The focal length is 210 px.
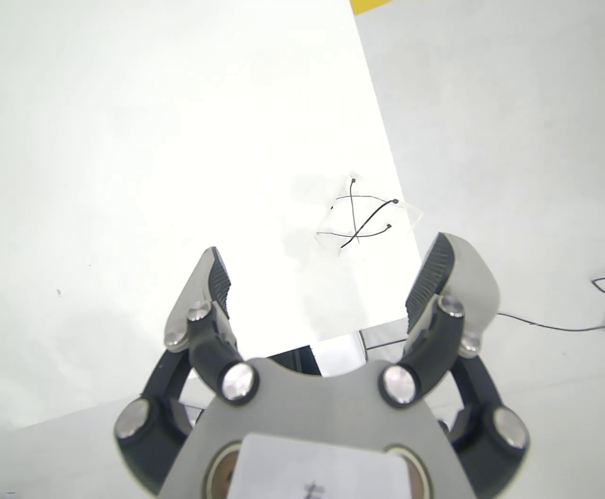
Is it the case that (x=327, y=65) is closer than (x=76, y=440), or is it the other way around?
(x=327, y=65)

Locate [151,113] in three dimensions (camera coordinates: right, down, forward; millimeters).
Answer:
(-200, -142, 249)

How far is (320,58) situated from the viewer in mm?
229

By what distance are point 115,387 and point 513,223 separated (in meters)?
1.434

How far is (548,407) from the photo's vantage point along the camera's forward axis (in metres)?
1.160

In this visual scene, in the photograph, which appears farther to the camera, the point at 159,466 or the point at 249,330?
the point at 249,330

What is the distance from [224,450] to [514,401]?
1.792m

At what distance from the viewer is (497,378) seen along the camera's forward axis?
1138 mm

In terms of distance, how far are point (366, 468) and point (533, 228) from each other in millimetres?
1364

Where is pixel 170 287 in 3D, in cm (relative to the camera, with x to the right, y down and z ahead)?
(-22.1, 7.9, 30.9)

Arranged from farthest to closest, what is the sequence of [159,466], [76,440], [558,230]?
[76,440] → [558,230] → [159,466]

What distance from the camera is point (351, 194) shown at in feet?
0.871

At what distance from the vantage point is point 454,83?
0.878 meters

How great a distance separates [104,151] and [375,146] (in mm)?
335

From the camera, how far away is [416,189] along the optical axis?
0.981 meters

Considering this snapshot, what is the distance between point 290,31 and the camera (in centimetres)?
22.4

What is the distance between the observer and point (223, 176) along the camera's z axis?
0.266 m
